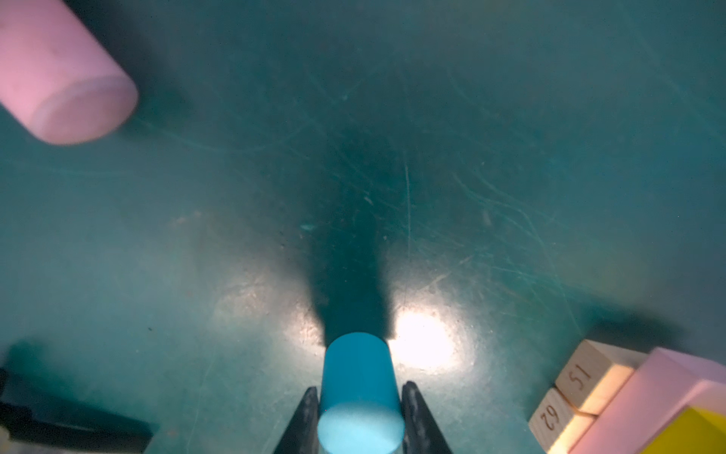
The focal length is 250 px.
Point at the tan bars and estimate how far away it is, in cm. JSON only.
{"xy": [581, 388], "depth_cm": 10.7}
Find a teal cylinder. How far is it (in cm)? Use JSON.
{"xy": [358, 364], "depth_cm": 9.3}
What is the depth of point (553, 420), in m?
0.116
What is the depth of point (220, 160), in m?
0.084
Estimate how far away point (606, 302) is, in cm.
10.5
